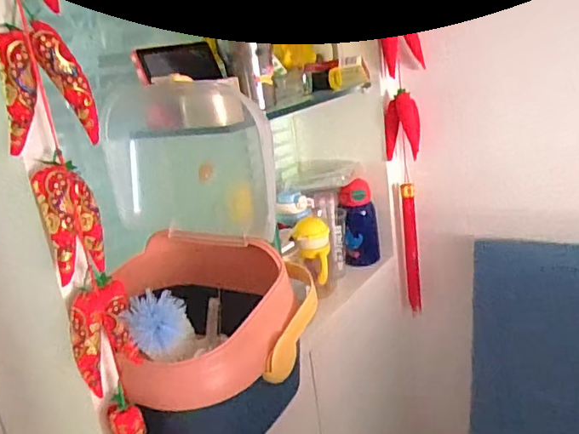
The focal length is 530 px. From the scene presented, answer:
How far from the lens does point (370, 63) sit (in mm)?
1118

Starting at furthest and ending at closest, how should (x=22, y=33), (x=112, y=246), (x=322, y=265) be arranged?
1. (x=322, y=265)
2. (x=112, y=246)
3. (x=22, y=33)

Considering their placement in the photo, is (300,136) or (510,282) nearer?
(510,282)

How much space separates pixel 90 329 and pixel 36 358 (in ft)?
0.980

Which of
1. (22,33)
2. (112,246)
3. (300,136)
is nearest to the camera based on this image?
(22,33)

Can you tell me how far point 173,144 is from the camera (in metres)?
0.879

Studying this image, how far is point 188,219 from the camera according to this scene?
91.4 cm

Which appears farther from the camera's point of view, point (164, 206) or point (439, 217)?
point (439, 217)

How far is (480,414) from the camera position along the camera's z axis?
1.165 metres

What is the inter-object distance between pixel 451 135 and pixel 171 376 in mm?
926

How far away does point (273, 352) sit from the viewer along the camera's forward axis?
2.098ft

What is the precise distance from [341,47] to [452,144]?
0.372 metres

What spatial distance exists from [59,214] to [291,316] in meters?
0.336

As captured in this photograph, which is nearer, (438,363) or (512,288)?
(512,288)

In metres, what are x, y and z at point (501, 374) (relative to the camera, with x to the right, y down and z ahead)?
(0.458, 0.342, 1.160)

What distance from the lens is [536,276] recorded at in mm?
1124

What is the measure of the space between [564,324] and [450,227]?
1.075 ft

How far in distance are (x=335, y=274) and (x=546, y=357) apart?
48.0 cm

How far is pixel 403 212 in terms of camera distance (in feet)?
3.961

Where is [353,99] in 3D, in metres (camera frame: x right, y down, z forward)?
(0.139, -0.256, 1.156)

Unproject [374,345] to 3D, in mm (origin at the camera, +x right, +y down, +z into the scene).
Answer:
(187, 285, 1177)

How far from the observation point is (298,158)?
127.7cm

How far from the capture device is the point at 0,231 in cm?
65.3
